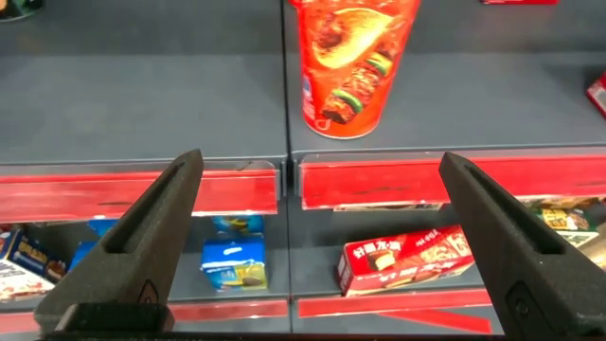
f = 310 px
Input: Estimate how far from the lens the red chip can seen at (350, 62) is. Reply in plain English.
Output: It's roughly 0.187 meters from the lens.
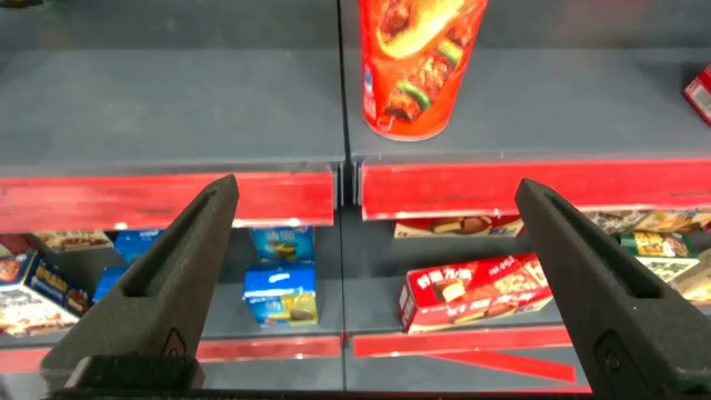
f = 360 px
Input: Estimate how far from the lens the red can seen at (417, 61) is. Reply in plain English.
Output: It's roughly 0.202 meters from the lens.
